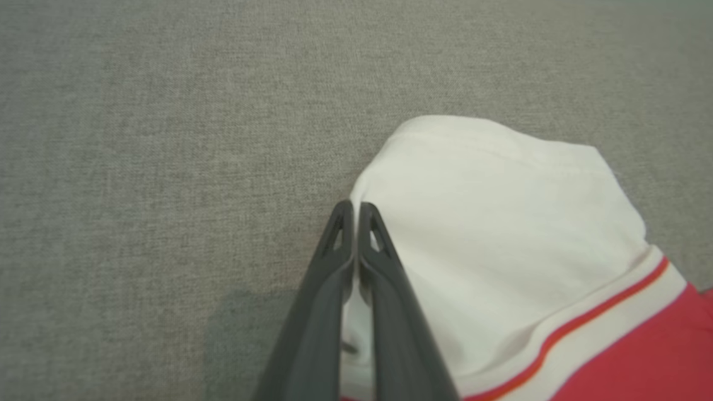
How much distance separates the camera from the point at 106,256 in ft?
0.311

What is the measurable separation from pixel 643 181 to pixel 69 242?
0.234 metres

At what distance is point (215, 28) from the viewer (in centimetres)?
14.0

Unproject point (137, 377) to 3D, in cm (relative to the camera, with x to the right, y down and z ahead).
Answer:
(-6.4, 5.2, 8.5)

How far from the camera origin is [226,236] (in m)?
0.103

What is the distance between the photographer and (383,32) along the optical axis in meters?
0.157

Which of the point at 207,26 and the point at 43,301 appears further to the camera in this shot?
the point at 207,26

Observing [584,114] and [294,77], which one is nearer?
[294,77]

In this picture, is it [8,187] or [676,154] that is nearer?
[8,187]

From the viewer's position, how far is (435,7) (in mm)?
173

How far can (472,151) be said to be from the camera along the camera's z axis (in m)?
0.135

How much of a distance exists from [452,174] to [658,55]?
18.7cm

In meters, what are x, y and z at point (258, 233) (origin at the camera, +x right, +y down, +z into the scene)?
(-0.034, 0.011, 0.105)

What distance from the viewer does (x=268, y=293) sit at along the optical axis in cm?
9.9

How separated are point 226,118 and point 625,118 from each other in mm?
196

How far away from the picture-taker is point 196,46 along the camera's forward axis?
13.4cm

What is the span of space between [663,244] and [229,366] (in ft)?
0.584

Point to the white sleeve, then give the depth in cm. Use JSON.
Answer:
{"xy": [494, 218], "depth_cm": 12.7}
